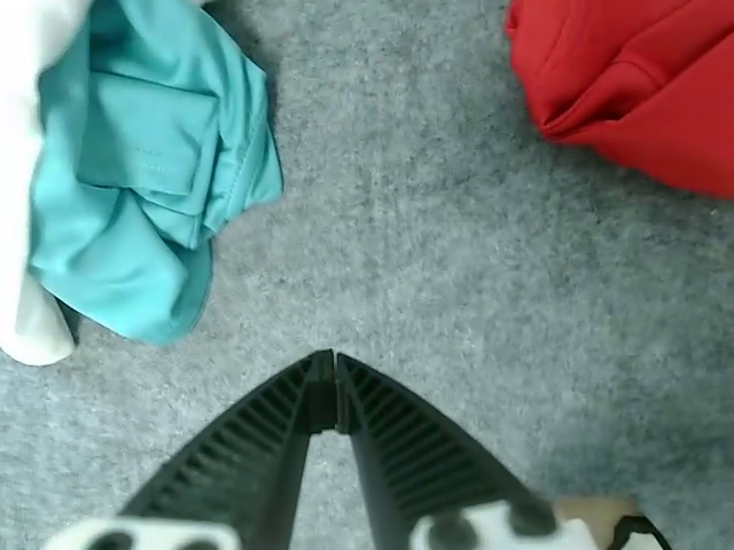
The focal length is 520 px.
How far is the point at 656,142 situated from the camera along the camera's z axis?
0.635 feet

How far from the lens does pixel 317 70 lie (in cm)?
23.6

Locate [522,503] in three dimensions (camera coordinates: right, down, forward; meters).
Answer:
(0.024, 0.035, 0.080)

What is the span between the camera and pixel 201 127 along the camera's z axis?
22.0 centimetres

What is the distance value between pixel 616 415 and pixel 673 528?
0.205 feet

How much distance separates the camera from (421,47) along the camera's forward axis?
0.229m

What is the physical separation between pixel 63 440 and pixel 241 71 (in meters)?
0.219

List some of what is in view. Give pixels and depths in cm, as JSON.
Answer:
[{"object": "white shirt", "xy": [23, 171], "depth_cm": 19.7}, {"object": "crumpled teal shirt", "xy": [138, 171], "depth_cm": 22.1}]

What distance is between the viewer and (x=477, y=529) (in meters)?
0.074

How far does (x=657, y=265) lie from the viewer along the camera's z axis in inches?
9.02

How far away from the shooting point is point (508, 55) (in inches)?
8.84

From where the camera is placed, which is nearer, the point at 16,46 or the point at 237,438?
the point at 237,438

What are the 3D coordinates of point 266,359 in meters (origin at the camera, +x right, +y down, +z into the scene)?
(-0.049, 0.042, 0.260)

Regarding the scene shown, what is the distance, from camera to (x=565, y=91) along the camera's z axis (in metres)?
0.200

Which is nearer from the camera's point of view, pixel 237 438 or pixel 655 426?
pixel 237 438

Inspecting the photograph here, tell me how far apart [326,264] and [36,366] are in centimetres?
17.0

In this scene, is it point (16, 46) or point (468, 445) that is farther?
point (16, 46)

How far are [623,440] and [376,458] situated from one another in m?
0.193
